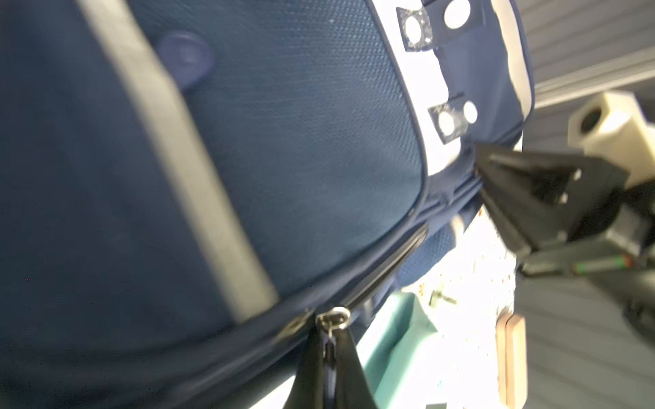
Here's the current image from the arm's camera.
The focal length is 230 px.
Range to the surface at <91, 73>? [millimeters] roughly 51 millimeters
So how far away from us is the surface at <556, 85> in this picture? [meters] roughly 0.541 meters
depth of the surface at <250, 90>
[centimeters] roughly 6.7 centimeters
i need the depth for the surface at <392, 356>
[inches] roughly 9.0 inches
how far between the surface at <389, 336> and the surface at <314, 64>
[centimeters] roughly 25.2 centimeters
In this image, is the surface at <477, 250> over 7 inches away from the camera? yes
